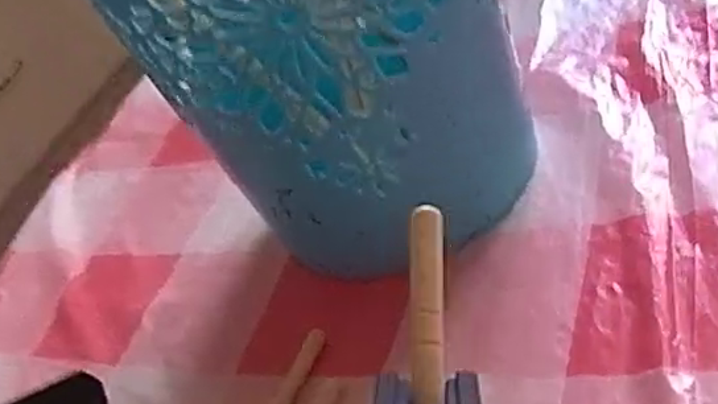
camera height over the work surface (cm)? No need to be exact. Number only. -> 17
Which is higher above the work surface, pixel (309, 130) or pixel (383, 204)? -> pixel (309, 130)
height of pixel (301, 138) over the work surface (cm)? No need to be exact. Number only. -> 6
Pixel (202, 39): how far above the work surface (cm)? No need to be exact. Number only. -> 10
